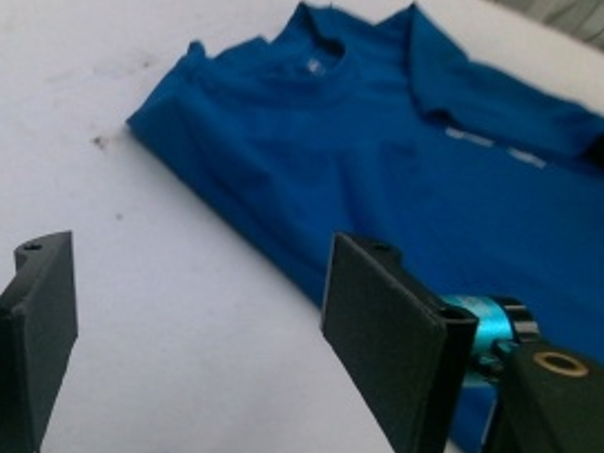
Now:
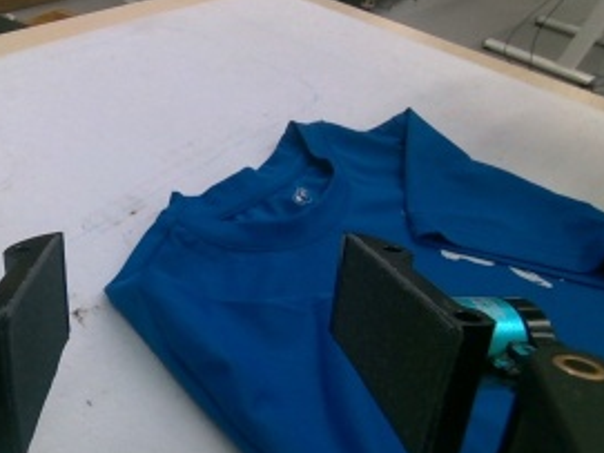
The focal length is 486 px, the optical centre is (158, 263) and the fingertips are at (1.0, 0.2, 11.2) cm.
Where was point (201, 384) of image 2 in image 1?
[237, 200]
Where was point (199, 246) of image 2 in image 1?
[220, 95]
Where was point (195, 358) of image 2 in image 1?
[230, 172]
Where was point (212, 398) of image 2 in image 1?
[248, 212]
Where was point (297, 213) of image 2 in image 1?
[313, 78]
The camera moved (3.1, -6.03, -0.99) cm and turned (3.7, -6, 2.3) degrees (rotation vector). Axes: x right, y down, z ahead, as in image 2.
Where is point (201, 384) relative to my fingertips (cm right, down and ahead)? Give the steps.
Same point in image 1: (237, 200)
Lens distortion: small
Corrected for the turn = (237, 200) rotated by (-3.7, 6, -2.3) degrees = (288, 226)
Parallax in y = 226 - 384 = -158 px
Pixels from centre = 226 - 263 = -37 px
Depth = (focal length * move down - pixels from centre * move ahead) / parallax = (486 * (-6.03) - (-37) * (-0.99)) / (-158) = (-2930.58 - 36.63) / (-158) = -2967.21 / (-158) = 18.8 cm
Right of the camera = (x - centre x) * depth / focal length = (201 - 158) * 18.8 / 486 = 1.7 cm
Down from the camera = (y - centre y) * depth / focal length = (384 - 263) * 18.8 / 486 = 4.7 cm
Offset = (right, down, depth) - fingertips = (1.7, 4.7, 18.8) - (1.0, 0.2, 11.2) = (0.7, 4.5, 7.6) cm
Between the fingers? no
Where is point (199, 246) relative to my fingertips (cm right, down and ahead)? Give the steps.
Same point in image 1: (220, 95)
Lens distortion: small
Corrected for the turn = (220, 95) rotated by (-3.7, 6, -2.3) degrees = (265, 123)
Parallax in y = 123 - 246 = -123 px
Pixels from centre = 123 - 263 = -140 px
Depth = (focal length * move down - pixels from centre * move ahead) / parallax = (486 * (-6.03) - (-140) * (-0.99)) / (-123) = (-2930.58 - 138.6) / (-123) = -3069.18 / (-123) = 25.0 cm
Right of the camera = (x - centre x) * depth / focal length = (199 - 158) * 25.0 / 486 = 2.1 cm
Down from the camera = (y - centre y) * depth / focal length = (246 - 263) * 25.0 / 486 = -0.9 cm
Offset = (right, down, depth) - fingertips = (2.1, -0.9, 25.0) - (1.0, 0.2, 11.2) = (1.1, -1.1, 13.8) cm
Between the fingers? no
